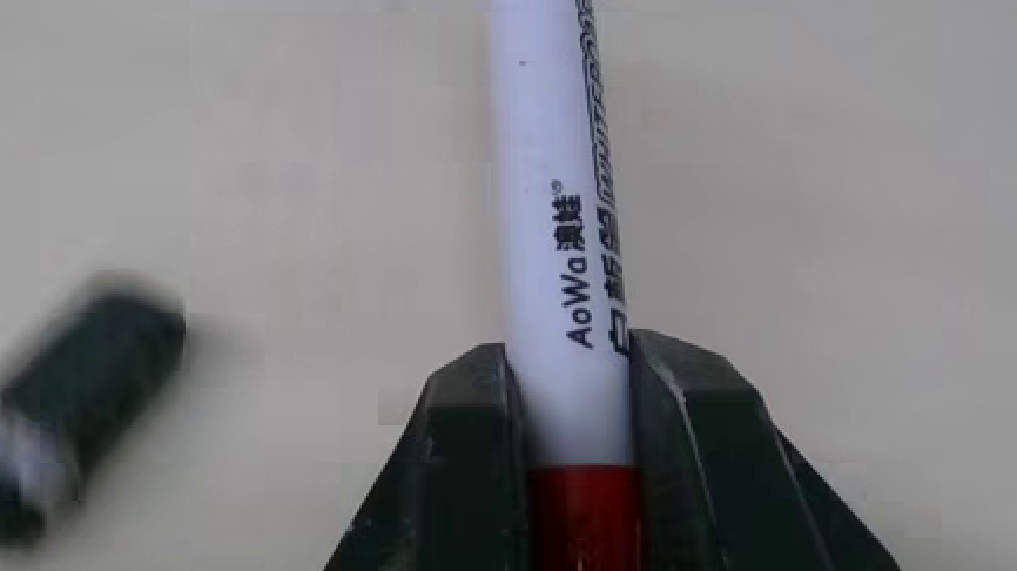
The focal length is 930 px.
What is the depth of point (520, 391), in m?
0.090
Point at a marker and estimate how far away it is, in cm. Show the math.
Pixel: (562, 238)
Opposite edges: (506, 309), (625, 301)
Size in the image = √((625 - 506)² + (309 - 301)²) = 119 px
Actual size ≈ 1.2 cm
Distance from the camera = focal length · actual size / size in the image = 930 · 1.2 / 119 = 9.4 cm
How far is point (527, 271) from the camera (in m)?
0.096
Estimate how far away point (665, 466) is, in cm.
7.8
